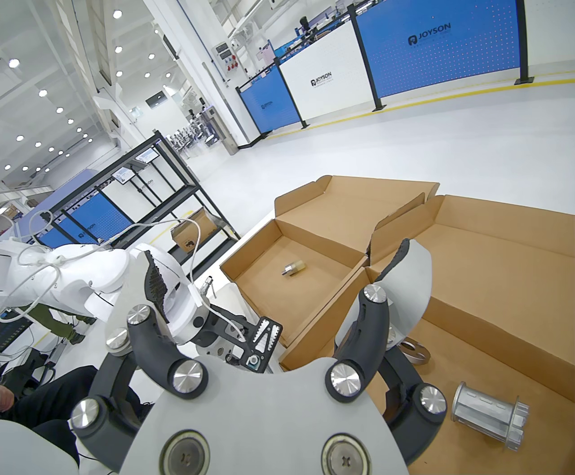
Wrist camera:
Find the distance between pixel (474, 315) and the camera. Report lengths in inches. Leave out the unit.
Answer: 9.6
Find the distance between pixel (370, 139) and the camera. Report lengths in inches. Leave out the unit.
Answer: 89.9
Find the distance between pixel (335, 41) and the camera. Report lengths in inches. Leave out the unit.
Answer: 104.7
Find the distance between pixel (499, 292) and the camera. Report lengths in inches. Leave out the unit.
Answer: 9.9
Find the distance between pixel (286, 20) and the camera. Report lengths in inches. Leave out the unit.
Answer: 145.7
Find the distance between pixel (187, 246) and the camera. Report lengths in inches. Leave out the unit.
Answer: 54.4
